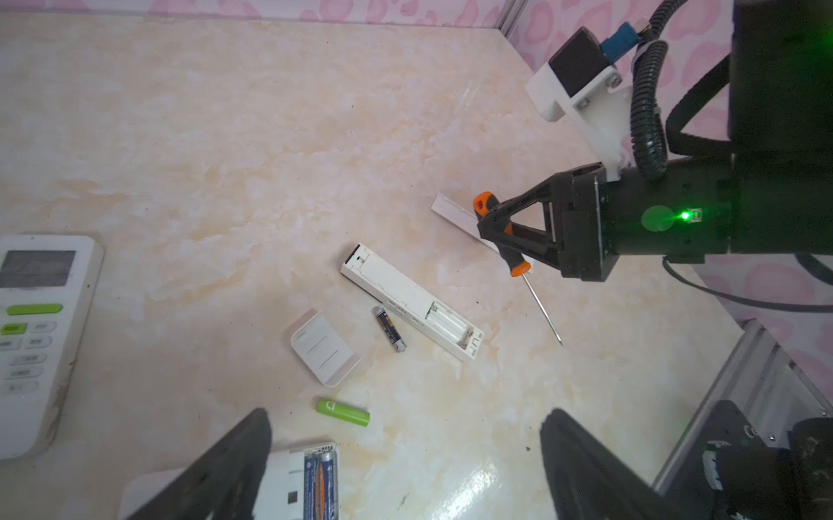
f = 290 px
> how far forward along the tool axis is the lime green battery relative to the finger tips
A. 5.8 cm B. 9.8 cm
B
> Tool tip moves 10 cm along its heading. Still short of the orange-and-black screwdriver at (519, 266) afterwards?
A. No B. Yes
B
> Identify whether the orange-and-black screwdriver at (519, 266) is left or right of the gripper in the image.
A. right B. left
A
